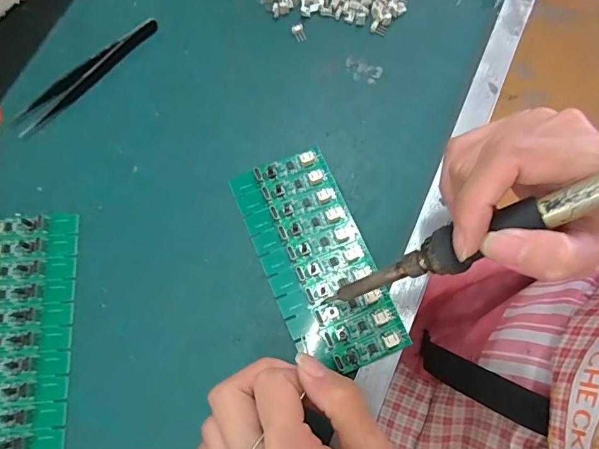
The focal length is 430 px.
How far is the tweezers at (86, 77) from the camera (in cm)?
28.9
